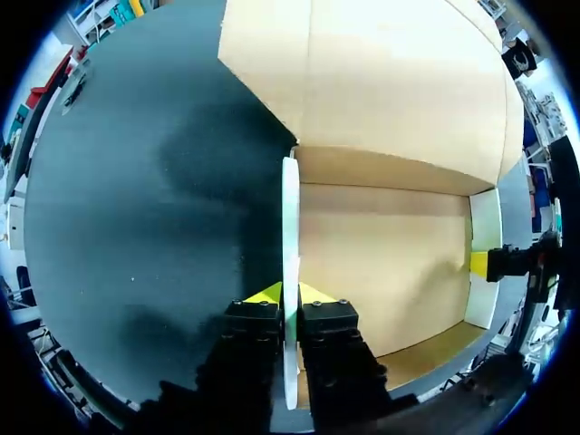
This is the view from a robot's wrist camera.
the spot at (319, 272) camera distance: 11.2cm
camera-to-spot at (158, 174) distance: 10.9cm
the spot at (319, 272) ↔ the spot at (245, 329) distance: 6.0cm
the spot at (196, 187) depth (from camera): 11.1cm
